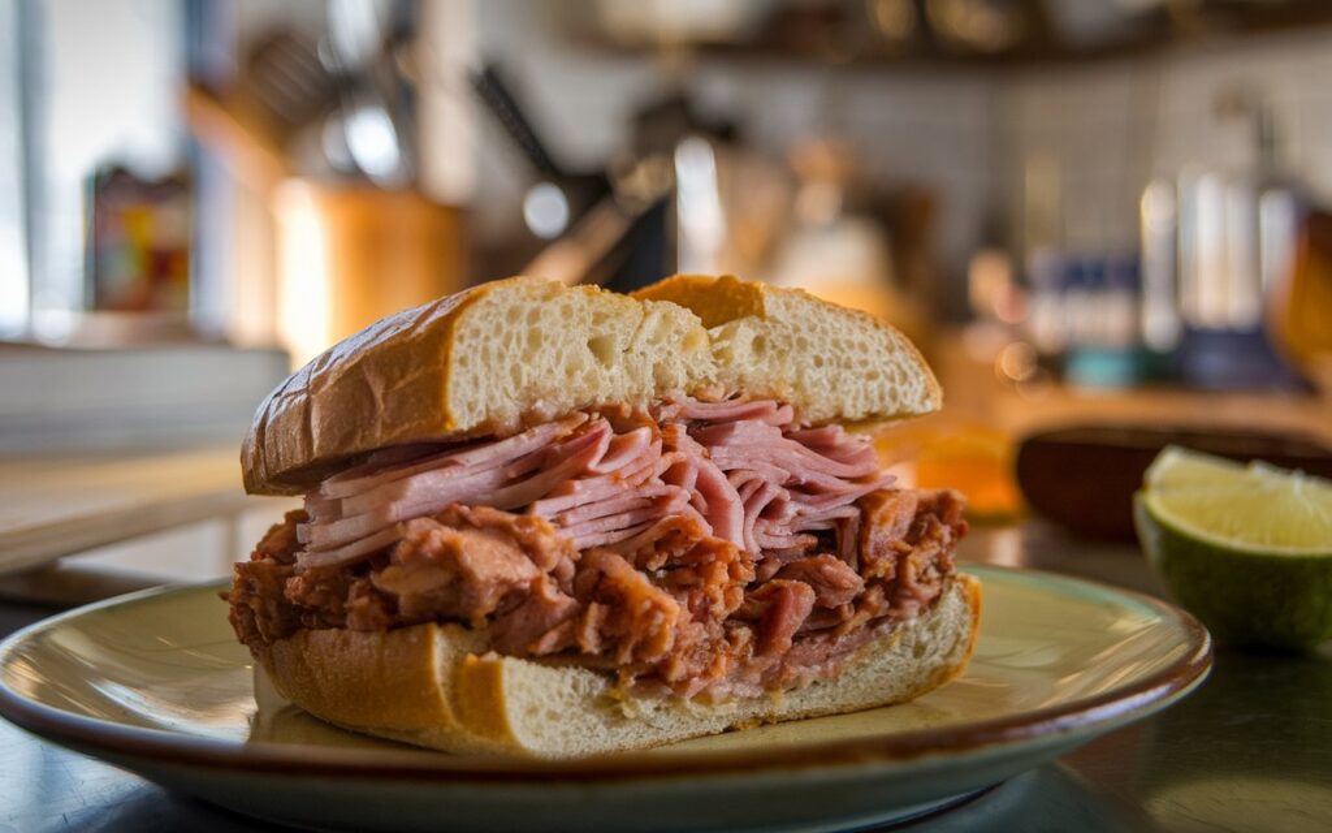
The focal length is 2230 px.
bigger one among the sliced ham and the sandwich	The sandwich
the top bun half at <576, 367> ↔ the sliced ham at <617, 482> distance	2.4 cm
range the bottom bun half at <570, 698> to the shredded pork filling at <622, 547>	3.2 cm
